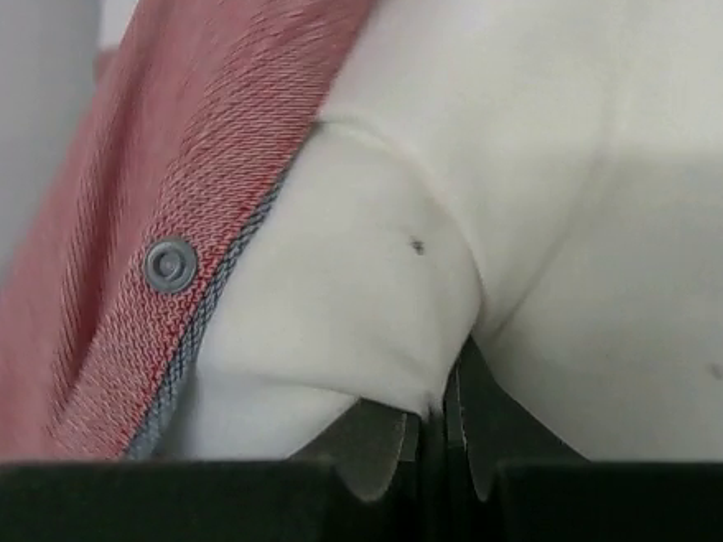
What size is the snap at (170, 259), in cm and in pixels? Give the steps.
Physical size ≈ 1.0 cm
Endpoints: (170, 238), (170, 294)
Apparent size = 294 − 238 = 56 px
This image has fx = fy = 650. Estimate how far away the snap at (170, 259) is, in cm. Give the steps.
Distance from the camera = focal length × physical size ÷ apparent size = 650 × 1.0 ÷ 56 = 11.6 cm
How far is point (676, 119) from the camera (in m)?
0.162
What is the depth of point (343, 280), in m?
0.115
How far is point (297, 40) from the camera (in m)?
0.127
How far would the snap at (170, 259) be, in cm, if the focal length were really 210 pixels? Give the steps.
Distance from the camera = focal length × physical size ÷ apparent size = 210 × 1.0 ÷ 56 = 3.8 cm
